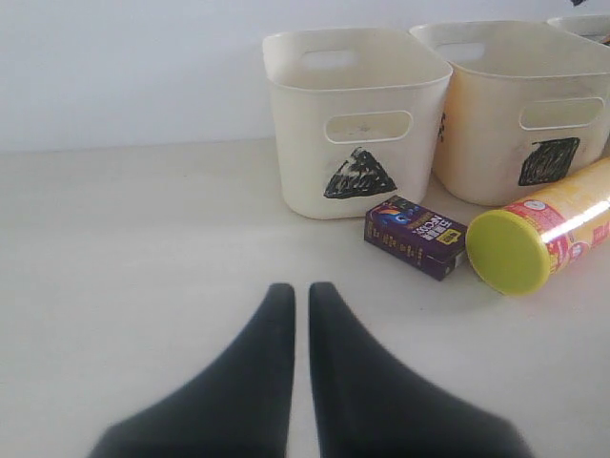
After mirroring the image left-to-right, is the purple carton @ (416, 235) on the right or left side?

Left

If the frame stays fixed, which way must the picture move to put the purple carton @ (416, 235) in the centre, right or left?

Left

